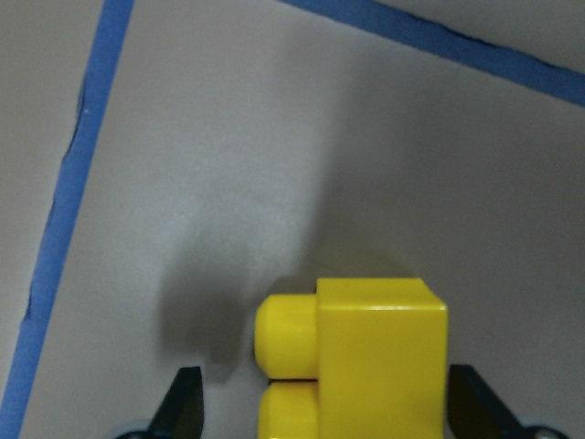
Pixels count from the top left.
> What distance separates the yellow brick at [379, 358] from the camera in millimetres? Reply in plain English.
It's roughly 124 millimetres from the lens.
> Checking: how far is the spot at [524, 161] from my camera right now in millimetres? Reply in plain English.
Depth: 146 millimetres.
> Estimate depth: the spot at [376, 141]. Answer in millimetres. Reply in plain English.
146 millimetres.
> How far back from the lens is the spot at [141, 40] in millimetres? Reply in plain English.
About 144 millimetres from the camera.
> Given 80 millimetres, is the spot at [420, 337] nearer the camera than that?
No.
> camera to the spot at [500, 47] distance pls
Answer in millimetres. Reply in plain English.
Roughly 141 millimetres from the viewpoint.
> Work out how far the spot at [294, 223] is from the camera's viewpoint. Answer in millimetres. Reply in plain English.
That's 151 millimetres.
